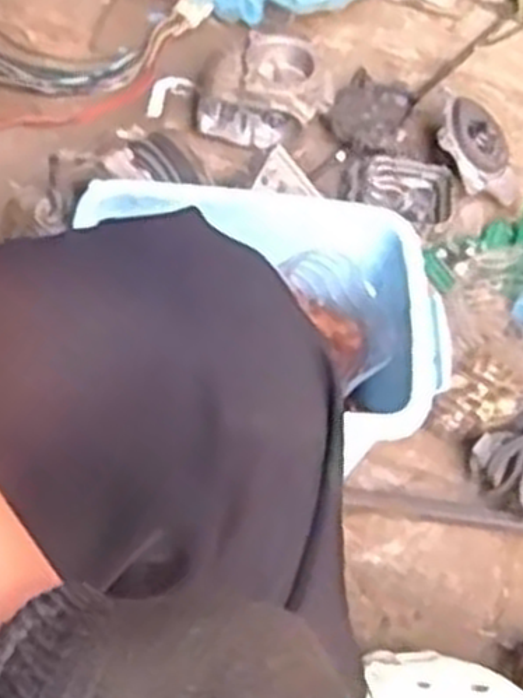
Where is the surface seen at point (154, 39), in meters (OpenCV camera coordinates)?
(-0.116, -0.334, 1.108)

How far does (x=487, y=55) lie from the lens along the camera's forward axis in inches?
45.80

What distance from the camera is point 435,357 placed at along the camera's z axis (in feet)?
2.578

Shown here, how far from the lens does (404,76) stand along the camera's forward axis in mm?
1137

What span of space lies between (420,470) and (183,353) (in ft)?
1.851

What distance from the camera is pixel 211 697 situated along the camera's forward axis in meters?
0.216

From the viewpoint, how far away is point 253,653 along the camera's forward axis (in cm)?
22.3

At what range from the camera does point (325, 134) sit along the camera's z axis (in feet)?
3.526

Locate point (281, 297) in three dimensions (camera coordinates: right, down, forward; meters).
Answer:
(0.007, -0.020, 0.397)

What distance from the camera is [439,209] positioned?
1.038 m

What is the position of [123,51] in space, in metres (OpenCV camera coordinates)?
(-0.148, -0.319, 1.096)

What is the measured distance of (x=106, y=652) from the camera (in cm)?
23.1

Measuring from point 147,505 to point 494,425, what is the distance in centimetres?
56.7

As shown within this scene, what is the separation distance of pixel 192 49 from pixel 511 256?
0.439 meters

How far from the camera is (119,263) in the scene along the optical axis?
0.379 m
